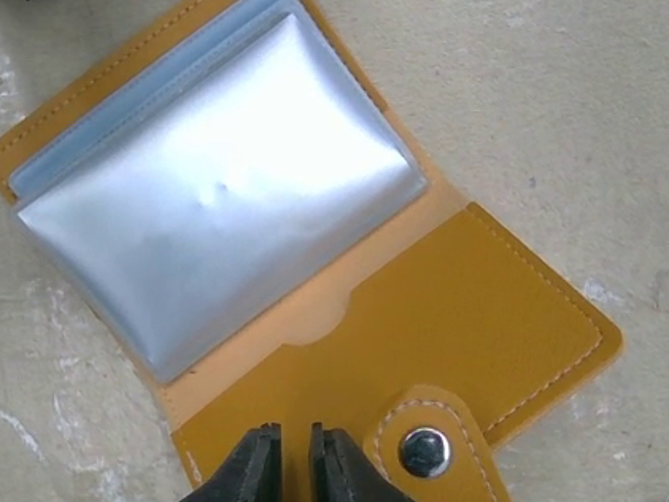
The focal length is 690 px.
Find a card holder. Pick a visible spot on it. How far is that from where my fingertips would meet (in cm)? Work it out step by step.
Where the fingertips would meet: at (295, 457), depth: about 14.6 cm
Card holder: at (418, 326), depth: about 16.9 cm
Ahead = object depth - fingertip depth = 16.9 - 14.6 = 2.3 cm
Right of the fingertips: about 3.0 cm
Down from the fingertips: about -2.6 cm
Straight-line distance = sqrt(ahead^2 + right^2 + down^2) = sqrt(2.3^2 + 3.0^2 + (-2.6)^2) = 4.6 cm
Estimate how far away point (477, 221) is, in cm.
17.8
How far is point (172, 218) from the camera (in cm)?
18.4
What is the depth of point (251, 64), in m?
0.185
